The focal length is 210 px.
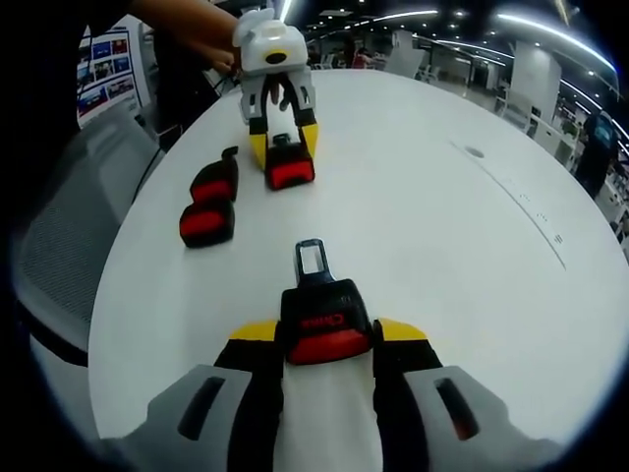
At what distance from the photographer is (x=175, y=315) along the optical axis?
130 mm

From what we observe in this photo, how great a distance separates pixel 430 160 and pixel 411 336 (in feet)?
0.893

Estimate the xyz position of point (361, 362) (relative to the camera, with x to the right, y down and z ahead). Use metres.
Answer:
(0.025, 0.080, 0.109)

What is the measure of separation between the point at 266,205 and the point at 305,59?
18.0 cm

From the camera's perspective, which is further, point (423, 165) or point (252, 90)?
point (423, 165)

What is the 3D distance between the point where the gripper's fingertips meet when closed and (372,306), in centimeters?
3.5

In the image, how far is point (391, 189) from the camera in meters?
0.220

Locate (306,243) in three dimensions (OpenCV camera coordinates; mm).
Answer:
(-12, 9, 170)

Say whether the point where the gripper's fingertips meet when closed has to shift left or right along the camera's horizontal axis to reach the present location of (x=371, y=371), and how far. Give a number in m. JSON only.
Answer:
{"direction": "right", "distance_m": 0.027}

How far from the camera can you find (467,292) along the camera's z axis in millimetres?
131

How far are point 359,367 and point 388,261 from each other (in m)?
0.085

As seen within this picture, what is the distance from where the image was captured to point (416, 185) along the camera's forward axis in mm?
225

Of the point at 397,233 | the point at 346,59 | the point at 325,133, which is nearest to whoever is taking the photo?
the point at 397,233

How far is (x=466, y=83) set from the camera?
2932 mm

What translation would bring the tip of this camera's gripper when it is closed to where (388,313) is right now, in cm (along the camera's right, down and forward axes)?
(4.2, -0.7, 0.4)

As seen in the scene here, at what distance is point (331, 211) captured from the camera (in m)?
0.199

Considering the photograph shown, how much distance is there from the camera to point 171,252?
17.4cm

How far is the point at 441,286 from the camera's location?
138 mm

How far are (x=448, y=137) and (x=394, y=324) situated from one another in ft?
1.379

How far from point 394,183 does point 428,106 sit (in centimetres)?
51.7

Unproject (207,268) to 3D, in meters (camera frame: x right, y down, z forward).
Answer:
(-0.099, 0.032, 0.160)

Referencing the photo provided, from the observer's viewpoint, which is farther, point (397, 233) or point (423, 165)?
point (423, 165)

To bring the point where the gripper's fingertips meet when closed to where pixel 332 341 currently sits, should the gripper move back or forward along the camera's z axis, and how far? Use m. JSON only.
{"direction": "back", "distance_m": 0.028}

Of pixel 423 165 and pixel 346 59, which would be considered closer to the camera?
pixel 423 165

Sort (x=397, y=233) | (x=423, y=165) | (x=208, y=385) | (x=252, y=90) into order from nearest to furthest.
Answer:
(x=208, y=385), (x=397, y=233), (x=252, y=90), (x=423, y=165)

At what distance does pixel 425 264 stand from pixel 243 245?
0.157 meters

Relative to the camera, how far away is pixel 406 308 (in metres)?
0.130
